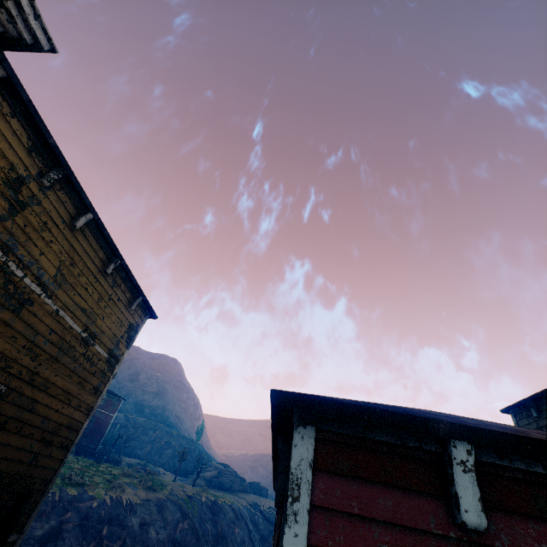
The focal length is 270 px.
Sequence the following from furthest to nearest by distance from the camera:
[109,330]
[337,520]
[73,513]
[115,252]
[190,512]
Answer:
[190,512], [73,513], [109,330], [115,252], [337,520]

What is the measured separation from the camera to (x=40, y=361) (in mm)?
6098

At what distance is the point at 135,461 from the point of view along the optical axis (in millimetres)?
40469

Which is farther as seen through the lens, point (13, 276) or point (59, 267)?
point (59, 267)

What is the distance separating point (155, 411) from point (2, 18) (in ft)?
231

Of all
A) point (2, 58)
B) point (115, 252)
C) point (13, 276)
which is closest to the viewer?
point (2, 58)

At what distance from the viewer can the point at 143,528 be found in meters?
20.2

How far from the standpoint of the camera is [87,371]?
7.54 metres

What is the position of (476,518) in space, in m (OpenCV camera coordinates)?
(1.36, 1.64, 1.83)

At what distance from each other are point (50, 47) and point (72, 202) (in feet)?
9.55

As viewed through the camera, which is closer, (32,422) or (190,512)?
(32,422)

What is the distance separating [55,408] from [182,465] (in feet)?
172

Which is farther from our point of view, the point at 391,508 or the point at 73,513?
the point at 73,513

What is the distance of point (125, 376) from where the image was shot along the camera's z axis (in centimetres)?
6681

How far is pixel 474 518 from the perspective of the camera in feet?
6.00

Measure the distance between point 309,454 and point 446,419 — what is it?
4.20ft

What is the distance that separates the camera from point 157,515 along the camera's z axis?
2195cm

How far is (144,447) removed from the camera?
154 feet

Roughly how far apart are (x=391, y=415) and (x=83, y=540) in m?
25.0

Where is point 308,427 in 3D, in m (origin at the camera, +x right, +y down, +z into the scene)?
(0.29, 1.28, 2.27)

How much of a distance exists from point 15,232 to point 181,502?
1191 inches

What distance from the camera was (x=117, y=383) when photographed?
6406cm

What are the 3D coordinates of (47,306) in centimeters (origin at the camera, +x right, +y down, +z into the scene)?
(-502, 73, 608)
